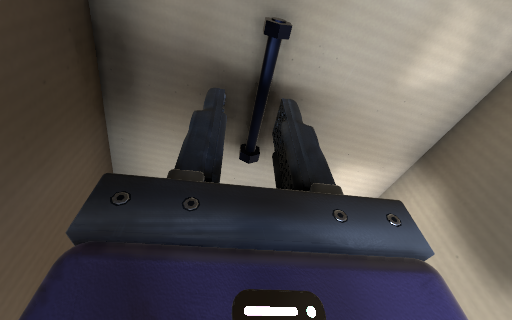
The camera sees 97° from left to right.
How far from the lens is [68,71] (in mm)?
121

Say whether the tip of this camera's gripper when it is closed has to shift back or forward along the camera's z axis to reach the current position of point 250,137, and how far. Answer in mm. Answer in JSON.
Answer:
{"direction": "forward", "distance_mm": 23}

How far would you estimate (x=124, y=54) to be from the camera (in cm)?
14.4

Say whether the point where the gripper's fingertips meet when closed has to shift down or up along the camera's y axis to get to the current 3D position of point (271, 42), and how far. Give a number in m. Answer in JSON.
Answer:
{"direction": "up", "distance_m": 0.036}

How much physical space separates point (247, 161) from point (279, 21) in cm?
9.9

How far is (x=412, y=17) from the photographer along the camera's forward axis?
0.444ft

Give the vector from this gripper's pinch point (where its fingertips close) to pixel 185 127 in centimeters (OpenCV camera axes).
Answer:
(-5.3, 0.5, 3.2)

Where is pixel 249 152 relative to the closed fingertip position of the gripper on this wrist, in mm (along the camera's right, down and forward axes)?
(-2, 25, 32)

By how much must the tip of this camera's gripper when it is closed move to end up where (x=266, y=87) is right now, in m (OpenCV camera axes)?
(0.010, -0.016, -0.003)

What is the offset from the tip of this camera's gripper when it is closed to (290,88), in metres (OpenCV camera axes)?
(0.028, -0.020, 0.012)

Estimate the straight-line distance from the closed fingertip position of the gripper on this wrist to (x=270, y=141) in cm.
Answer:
4.9

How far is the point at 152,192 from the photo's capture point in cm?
6.2

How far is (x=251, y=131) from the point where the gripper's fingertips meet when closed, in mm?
22

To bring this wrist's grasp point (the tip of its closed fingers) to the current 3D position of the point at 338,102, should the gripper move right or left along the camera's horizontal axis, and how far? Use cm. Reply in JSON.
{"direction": "right", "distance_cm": 6.6}

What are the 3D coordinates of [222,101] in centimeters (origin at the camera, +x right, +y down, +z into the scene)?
(-1.9, -3.3, 12.6)

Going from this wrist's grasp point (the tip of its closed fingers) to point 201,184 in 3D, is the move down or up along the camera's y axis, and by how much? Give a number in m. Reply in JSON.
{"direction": "down", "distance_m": 0.039}

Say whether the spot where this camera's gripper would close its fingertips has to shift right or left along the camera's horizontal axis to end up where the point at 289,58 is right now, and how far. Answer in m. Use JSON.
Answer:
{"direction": "right", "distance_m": 0.026}

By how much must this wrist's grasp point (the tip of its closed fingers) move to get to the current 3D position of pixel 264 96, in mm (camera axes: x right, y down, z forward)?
(9, -11, 1)
